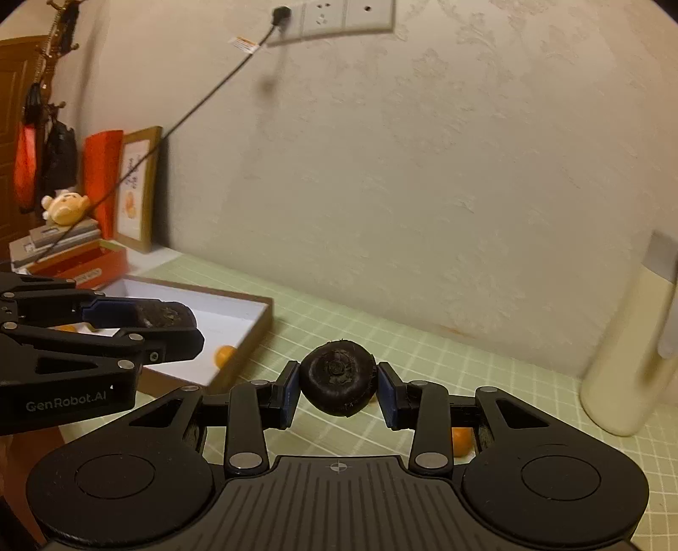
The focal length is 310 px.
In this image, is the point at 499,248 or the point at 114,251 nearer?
the point at 499,248

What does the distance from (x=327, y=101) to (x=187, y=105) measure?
41.1 centimetres

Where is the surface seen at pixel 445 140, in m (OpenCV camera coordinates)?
(0.158, -0.228, 0.416)

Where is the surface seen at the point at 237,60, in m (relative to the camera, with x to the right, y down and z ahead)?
(-0.219, -0.500, 0.521)

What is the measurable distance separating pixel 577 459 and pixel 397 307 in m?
0.506

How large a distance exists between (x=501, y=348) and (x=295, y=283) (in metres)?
0.411

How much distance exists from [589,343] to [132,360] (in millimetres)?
572

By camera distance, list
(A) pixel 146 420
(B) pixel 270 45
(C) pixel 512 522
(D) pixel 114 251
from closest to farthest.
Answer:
(C) pixel 512 522
(A) pixel 146 420
(B) pixel 270 45
(D) pixel 114 251

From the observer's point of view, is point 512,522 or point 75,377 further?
point 75,377

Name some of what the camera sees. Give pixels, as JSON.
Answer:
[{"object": "soft toy", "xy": [64, 208]}]

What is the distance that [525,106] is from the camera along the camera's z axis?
1.105ft

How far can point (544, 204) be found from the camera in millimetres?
375

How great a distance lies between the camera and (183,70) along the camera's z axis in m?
0.597

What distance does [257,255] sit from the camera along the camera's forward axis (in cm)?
66.8

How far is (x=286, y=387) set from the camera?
108 mm

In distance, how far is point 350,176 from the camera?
1.674 ft

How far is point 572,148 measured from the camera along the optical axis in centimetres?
32.3

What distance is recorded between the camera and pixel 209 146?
2.084 feet
